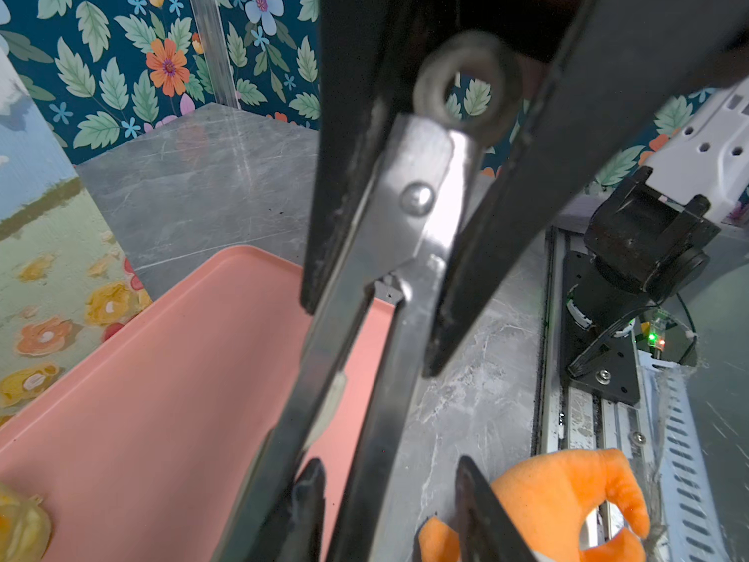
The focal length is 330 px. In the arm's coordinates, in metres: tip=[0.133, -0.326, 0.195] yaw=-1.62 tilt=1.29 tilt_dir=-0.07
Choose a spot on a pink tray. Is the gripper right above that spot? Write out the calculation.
Pink tray: pixel (136, 442)
Going straight down, the gripper lands at: (387, 477)
Error right in the image ≈ -0.185 m
Error up in the image ≈ 0.082 m
Image right, in the arm's axes = (cos(yaw), sin(yaw)) = (cos(-1.62), sin(-1.62)) = (-0.049, -0.999)
Image up, in the arm's axes = (-sin(yaw), cos(yaw)) = (0.999, -0.049)
Move = error right · image right + error up · image up = -0.185 · (-0.049, -0.999) + 0.082 · (0.999, -0.049) = (0.091, 0.181) m
Target = tip + move = (0.133, -0.326) + (0.091, 0.181) = (0.224, -0.145) m
Length of the move = √(0.091² + 0.181²) = 0.203 m
Lined up (within 0.02 m)? 0.203 ≥ 0.02, so no
